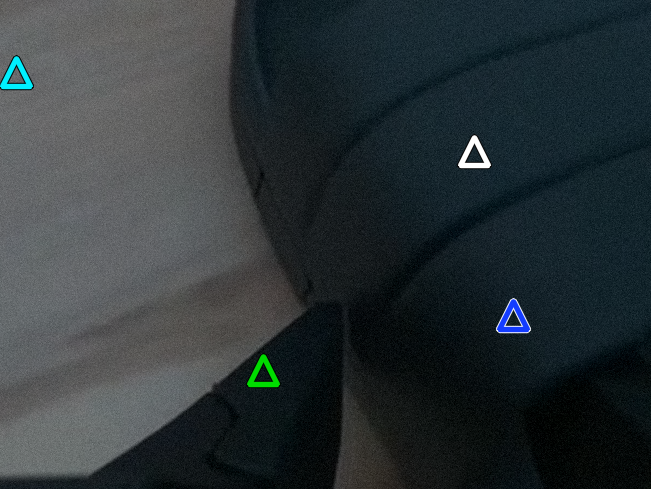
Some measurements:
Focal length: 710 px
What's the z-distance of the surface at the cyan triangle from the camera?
14.8 cm
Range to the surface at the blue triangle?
8.6 cm
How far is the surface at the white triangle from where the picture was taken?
9.6 cm
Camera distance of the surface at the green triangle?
8.3 cm
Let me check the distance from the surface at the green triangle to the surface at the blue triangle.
3.1 cm
